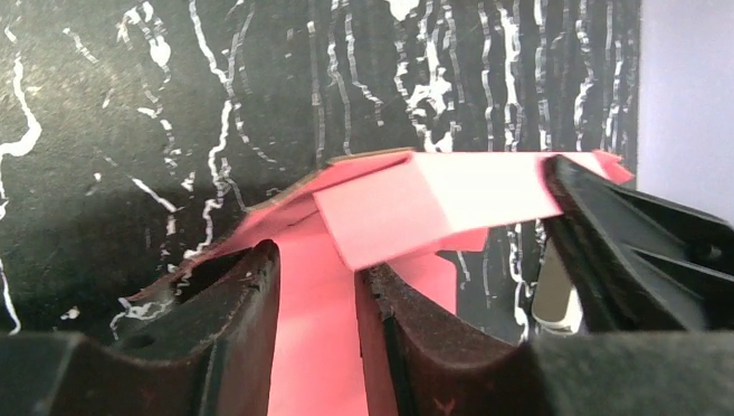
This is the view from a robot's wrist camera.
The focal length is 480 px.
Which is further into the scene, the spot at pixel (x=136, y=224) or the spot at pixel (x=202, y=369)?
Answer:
the spot at pixel (x=136, y=224)
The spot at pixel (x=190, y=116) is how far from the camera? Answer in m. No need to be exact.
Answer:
approx. 0.15 metres
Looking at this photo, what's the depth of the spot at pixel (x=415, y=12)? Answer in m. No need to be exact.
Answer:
approx. 0.25 metres
